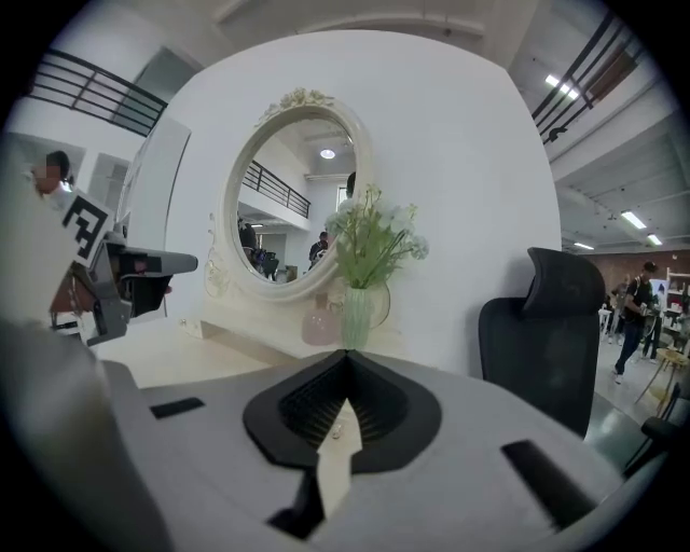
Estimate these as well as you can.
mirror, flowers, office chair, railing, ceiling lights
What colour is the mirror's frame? Cream or off-white
closer to camera: point (x=291, y=128) or point (x=346, y=239)? point (x=346, y=239)
Judge whether the vase at (x=357, y=314) lies more than 30 inches away from the camera. Return a boolean. false
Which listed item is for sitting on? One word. Chair
Estimate the distance from the camera to point (x=317, y=133). 17 inches
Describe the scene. A fisheye view looks over a grey gripper towards a pale dressing table with an ornate oval mirror and flowers in a ribbed vase. A black mesh chair stands to the right, and part of another device with a black-and-white marker is on the left. People and an open indoor space with railings and ceiling lights are visible around the white wall.
